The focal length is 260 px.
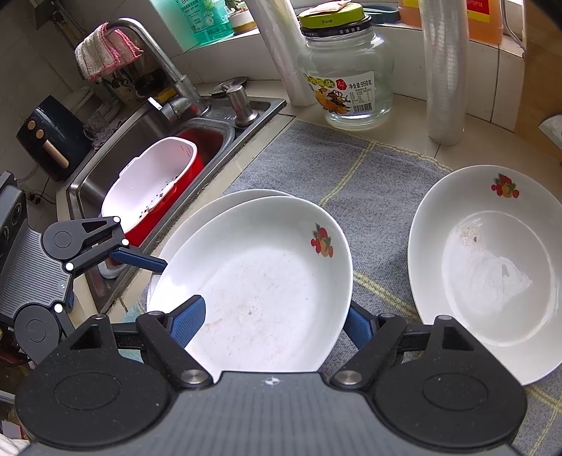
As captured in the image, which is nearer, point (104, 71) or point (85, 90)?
point (104, 71)

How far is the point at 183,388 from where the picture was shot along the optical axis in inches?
2.04

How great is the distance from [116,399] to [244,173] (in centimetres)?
30.5

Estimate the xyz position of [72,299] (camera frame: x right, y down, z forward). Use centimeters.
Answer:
(-16.9, 5.1, 17.1)

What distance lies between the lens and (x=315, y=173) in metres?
0.28

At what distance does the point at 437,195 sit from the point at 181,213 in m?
0.30

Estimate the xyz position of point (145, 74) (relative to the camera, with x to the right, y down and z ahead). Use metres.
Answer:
(-0.404, -0.532, 0.643)

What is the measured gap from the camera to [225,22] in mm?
419

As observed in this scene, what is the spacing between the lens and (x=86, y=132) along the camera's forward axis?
0.73 meters

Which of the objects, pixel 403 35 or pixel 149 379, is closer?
pixel 149 379

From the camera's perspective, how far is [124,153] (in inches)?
28.84

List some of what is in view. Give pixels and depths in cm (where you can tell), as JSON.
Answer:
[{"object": "green lid", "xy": [332, 17]}, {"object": "white perforated strainer", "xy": [151, 179], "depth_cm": 50.0}, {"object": "steel sink", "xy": [105, 164], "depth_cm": 70.4}]

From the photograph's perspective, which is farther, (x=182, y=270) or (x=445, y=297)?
(x=182, y=270)

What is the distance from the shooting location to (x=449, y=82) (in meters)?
0.18

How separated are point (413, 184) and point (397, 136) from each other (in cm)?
8.0

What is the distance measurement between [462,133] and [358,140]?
0.13 m

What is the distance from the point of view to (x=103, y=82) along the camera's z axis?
80.2 cm

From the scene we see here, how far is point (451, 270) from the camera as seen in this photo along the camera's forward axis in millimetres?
172
